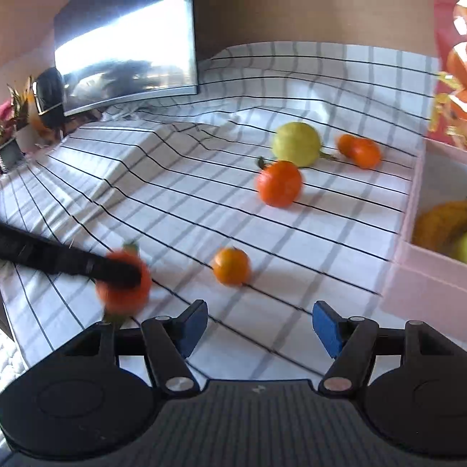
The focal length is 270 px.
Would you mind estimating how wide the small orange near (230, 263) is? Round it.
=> Just about 3 centimeters.
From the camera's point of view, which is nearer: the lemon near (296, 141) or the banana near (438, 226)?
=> The banana is nearer.
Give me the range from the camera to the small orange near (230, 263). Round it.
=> 20 centimeters, roughly.
